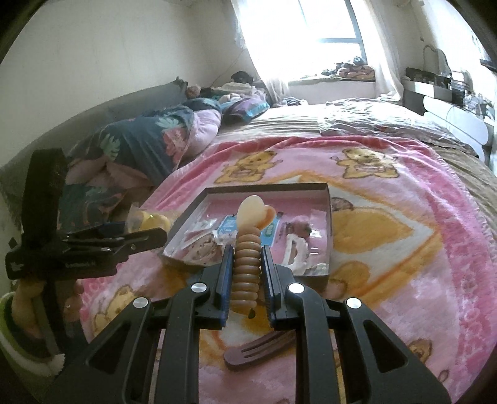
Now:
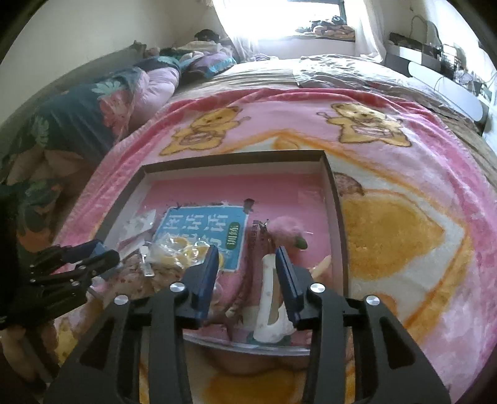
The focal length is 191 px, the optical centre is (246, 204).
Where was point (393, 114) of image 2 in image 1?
[391, 153]
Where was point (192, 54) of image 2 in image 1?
[229, 96]
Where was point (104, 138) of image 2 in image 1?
[166, 164]
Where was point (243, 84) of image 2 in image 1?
[277, 130]
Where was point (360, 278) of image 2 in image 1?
[343, 252]
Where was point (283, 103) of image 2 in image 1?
[306, 149]
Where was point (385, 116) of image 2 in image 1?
[384, 155]
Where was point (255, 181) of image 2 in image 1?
[284, 202]
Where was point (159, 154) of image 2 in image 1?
[213, 182]
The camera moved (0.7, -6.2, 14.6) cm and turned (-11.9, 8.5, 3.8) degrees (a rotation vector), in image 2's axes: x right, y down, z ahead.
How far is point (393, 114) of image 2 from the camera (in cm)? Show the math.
Same point in image 1: (391, 153)
Lens distortion: too large to triangulate
Depth ≈ 33.9 cm
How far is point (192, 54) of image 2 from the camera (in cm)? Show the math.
Same point in image 1: (229, 96)
Lens distortion: too large to triangulate
Depth ≈ 134.6 cm
